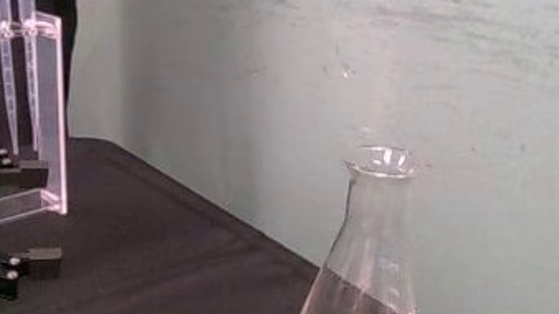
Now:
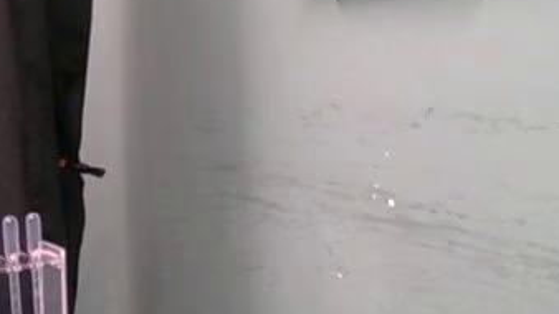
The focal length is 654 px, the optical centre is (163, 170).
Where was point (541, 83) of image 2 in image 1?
out of view
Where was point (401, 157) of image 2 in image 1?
out of view
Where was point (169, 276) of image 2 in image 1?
[164, 83]
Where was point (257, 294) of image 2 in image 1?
[255, 98]
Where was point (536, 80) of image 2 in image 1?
out of view
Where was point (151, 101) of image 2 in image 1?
out of view
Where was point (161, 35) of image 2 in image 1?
out of view
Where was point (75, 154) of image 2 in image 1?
out of view
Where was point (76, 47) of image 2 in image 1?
out of view
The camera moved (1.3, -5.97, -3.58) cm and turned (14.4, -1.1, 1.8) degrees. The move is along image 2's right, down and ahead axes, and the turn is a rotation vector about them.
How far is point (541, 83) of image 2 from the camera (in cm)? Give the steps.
Same point in image 1: out of view, so can't triangulate
Estimated depth ≈ 62.1 cm
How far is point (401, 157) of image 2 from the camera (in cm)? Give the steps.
Same point in image 1: out of view, so can't triangulate
Estimated depth ≈ 77.1 cm
